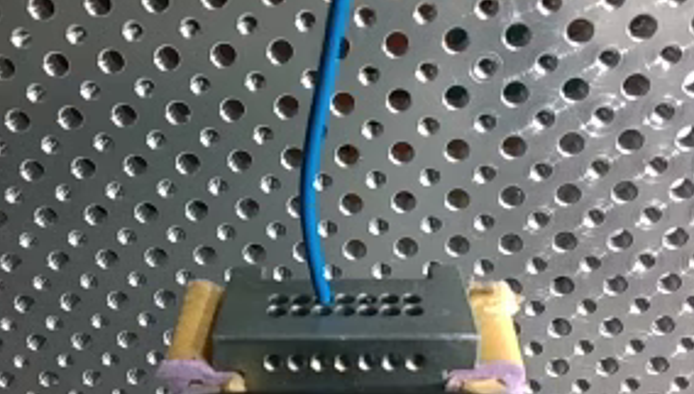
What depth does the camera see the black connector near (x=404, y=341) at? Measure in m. 0.112
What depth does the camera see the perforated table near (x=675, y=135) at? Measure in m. 0.261
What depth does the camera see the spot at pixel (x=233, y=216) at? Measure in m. 0.283
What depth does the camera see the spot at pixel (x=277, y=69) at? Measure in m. 0.256
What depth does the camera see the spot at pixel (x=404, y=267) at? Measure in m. 0.290
